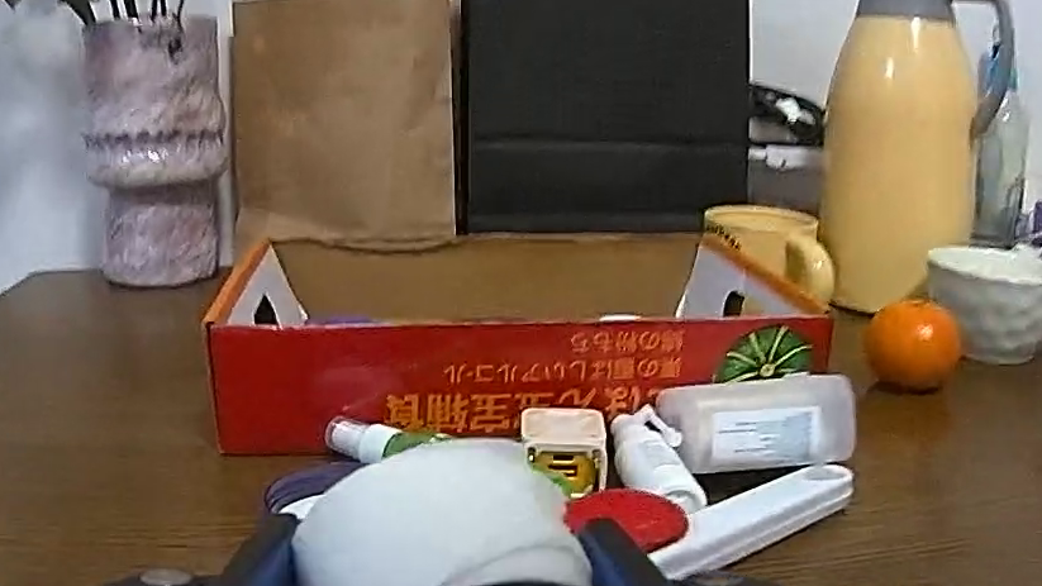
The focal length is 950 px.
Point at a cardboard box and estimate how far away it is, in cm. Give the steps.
Pixel: (476, 332)
Edges: (208, 350), (831, 330)
Size in the image = sqrt((831 - 208)^2 + (350 - 330)^2) = 623 px
Real size ≈ 32.7 cm
Distance = focal length * real size / size in the image = 950 * 32.7 / 623 = 49.9 cm
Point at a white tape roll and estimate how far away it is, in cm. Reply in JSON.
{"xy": [441, 566], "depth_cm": 12.1}
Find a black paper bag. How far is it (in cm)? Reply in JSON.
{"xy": [603, 41], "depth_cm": 79.5}
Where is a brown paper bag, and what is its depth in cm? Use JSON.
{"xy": [342, 80], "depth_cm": 84.0}
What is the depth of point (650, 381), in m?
0.481
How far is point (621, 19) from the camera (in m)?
0.791
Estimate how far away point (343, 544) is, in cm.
12.9
